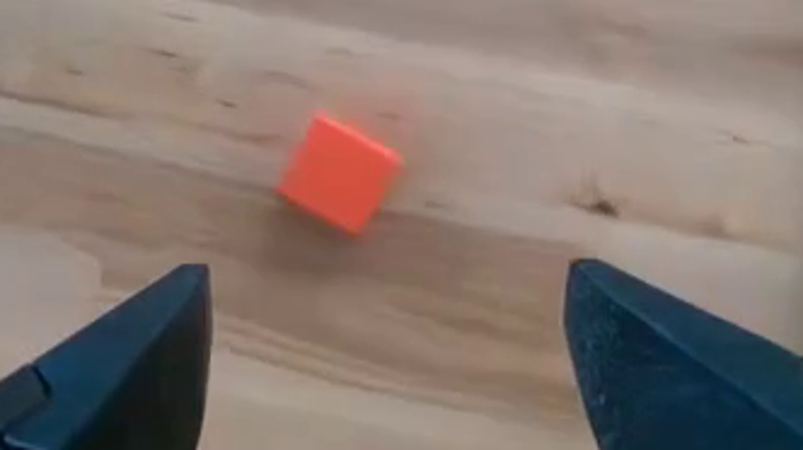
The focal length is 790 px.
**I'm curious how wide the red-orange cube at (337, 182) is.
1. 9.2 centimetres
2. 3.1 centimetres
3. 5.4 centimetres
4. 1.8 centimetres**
2. 3.1 centimetres

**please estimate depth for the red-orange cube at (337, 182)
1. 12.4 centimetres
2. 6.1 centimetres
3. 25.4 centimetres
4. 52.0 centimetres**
3. 25.4 centimetres

